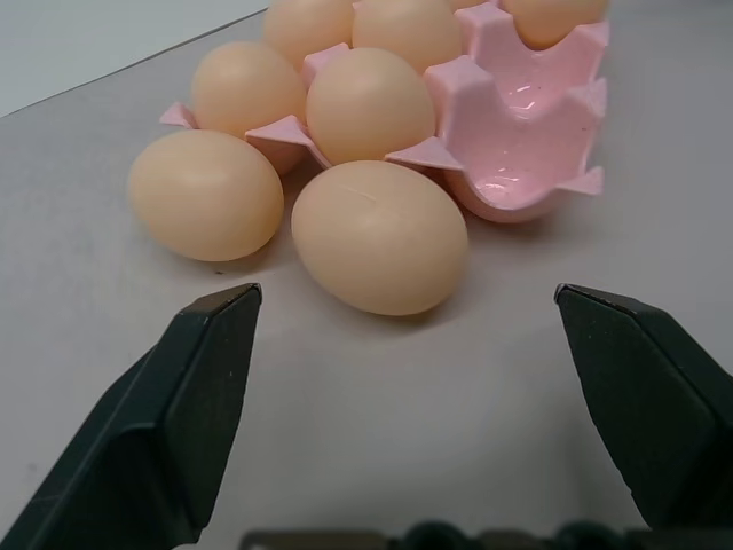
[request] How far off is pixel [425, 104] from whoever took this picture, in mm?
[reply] 135
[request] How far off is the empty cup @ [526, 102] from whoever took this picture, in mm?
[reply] 172
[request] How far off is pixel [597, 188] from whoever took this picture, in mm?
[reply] 113
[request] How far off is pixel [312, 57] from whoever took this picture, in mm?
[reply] 160
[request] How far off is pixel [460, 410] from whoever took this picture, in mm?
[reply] 106
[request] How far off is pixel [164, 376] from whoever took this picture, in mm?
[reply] 64
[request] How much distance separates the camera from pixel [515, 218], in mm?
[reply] 133
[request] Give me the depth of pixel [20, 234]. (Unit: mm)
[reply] 155
